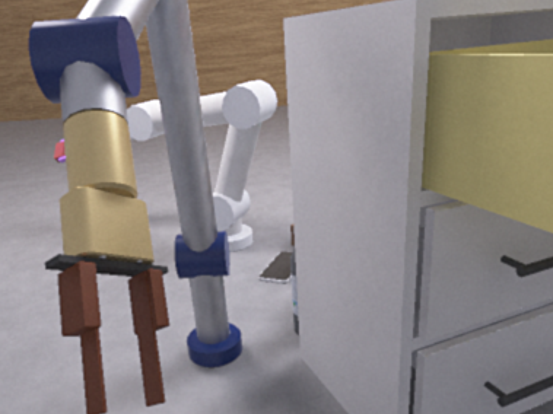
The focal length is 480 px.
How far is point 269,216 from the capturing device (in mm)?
1417

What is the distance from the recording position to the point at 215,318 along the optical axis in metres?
0.75

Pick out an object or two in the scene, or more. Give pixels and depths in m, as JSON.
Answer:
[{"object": "phone", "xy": [277, 270], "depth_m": 1.057}]

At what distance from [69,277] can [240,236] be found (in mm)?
856

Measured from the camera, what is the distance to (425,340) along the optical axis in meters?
0.50

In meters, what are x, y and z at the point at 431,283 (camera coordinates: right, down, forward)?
(0.152, 0.076, 0.477)

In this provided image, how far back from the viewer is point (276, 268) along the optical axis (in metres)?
1.06

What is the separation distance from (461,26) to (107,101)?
0.55m

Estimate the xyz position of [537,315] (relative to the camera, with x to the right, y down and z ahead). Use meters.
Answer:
(0.303, 0.127, 0.566)

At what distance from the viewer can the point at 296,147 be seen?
0.64m

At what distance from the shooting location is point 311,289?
2.238 ft

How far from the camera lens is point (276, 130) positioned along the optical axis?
276.2 centimetres

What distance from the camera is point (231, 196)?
1156 mm
